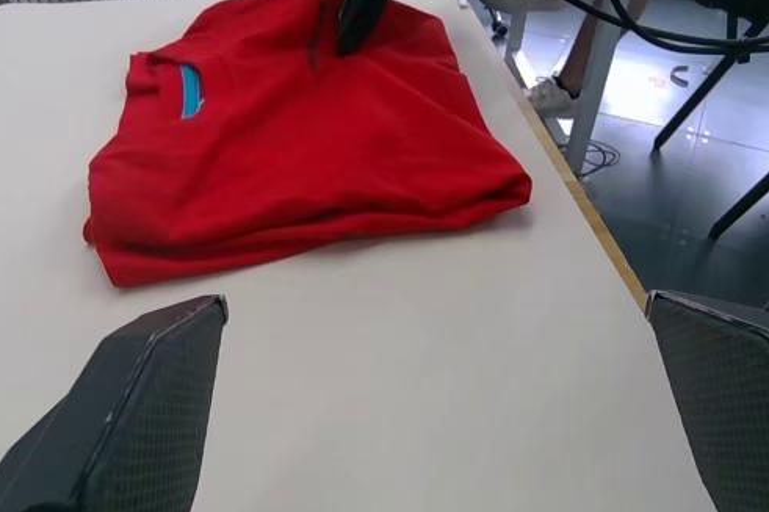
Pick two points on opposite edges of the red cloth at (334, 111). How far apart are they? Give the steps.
Physical size ≈ 21.6 cm
Opposite edges: (97, 154), (469, 88)
Size in the image = √((469 − 97)² + (154 − 88)²) = 378 px
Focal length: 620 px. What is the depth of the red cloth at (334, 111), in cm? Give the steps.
Depth = focal length × physical size / size in the image = 620 × 21.6 / 378 = 35.4 cm
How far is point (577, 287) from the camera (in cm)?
26.9
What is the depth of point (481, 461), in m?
0.202
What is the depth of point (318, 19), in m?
0.407
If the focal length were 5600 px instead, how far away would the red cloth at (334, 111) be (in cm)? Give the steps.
Depth = focal length × physical size / size in the image = 5600 × 21.6 / 378 = 320.0 cm
